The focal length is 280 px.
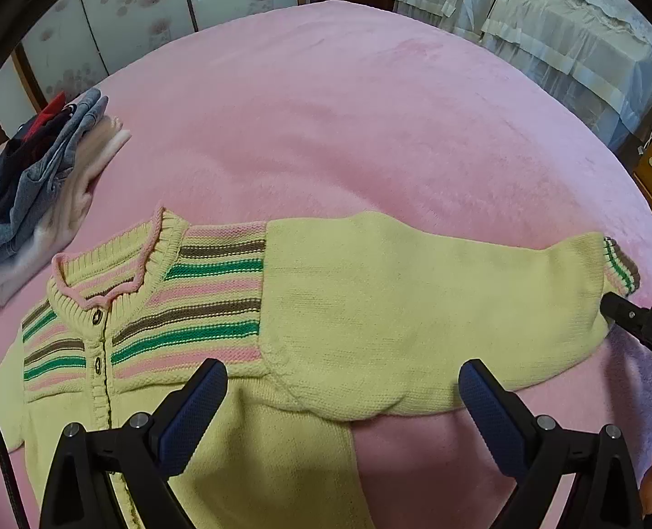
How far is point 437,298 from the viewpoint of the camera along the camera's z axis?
0.151 metres

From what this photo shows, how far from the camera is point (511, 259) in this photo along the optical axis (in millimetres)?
164

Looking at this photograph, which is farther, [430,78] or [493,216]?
[430,78]

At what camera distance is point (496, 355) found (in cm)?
13.0

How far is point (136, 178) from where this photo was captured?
0.828 feet

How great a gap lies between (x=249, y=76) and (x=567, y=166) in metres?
0.447

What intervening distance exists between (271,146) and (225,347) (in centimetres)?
18.8

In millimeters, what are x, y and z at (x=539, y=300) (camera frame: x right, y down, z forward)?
(141, 22, 145)

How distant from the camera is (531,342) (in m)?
0.132

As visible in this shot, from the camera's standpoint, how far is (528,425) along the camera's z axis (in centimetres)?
5.6

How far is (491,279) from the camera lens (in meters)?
0.158

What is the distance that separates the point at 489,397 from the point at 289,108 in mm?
314

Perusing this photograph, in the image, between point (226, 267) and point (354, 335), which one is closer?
point (354, 335)

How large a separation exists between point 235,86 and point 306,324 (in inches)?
14.88

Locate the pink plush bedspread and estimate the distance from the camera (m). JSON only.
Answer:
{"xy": [364, 125], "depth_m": 0.248}

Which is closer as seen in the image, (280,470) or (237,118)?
(280,470)

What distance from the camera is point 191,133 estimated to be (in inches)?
11.03

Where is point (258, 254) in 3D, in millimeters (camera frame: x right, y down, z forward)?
(-41, -6, 168)
